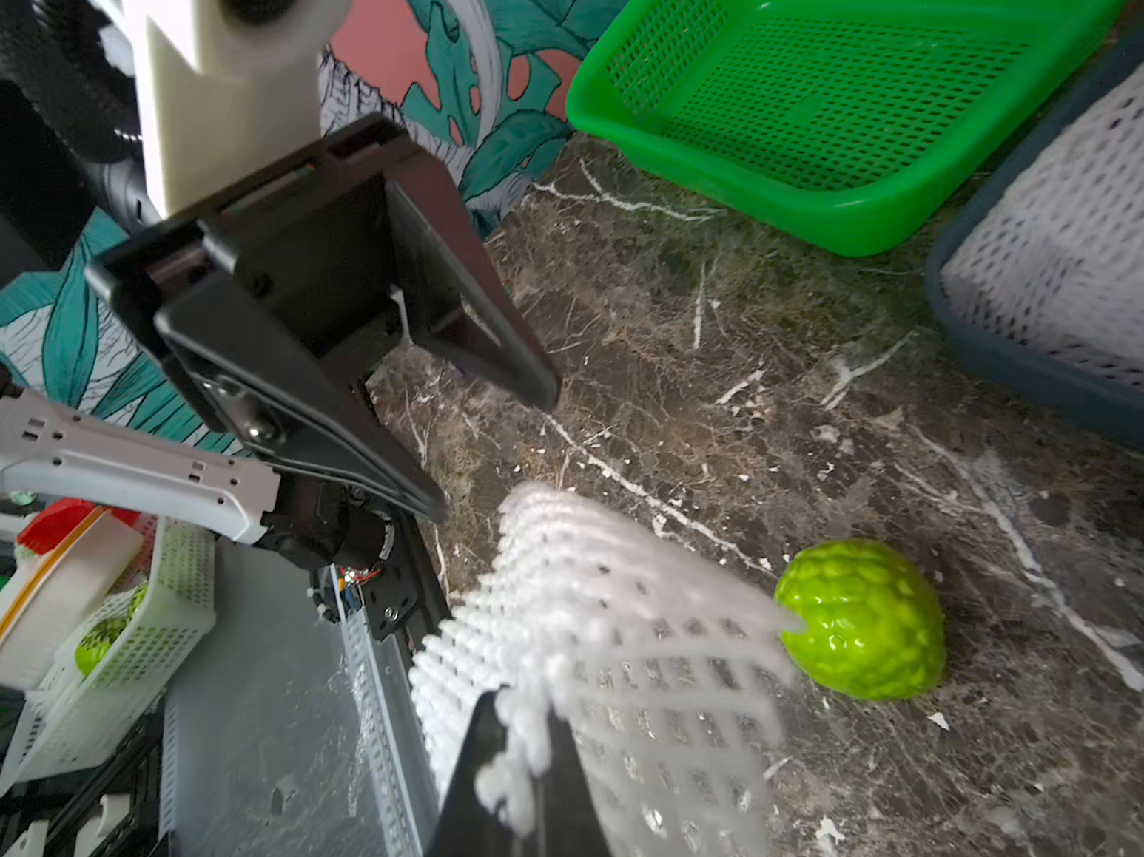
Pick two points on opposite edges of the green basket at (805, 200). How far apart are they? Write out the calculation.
Real size ≈ 33.4 cm
Opposite edges: (568, 117), (1028, 117)
Apparent size = 1028 − 568 = 460 px
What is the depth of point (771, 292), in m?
0.404
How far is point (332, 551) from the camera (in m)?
0.498
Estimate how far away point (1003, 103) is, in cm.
25.8
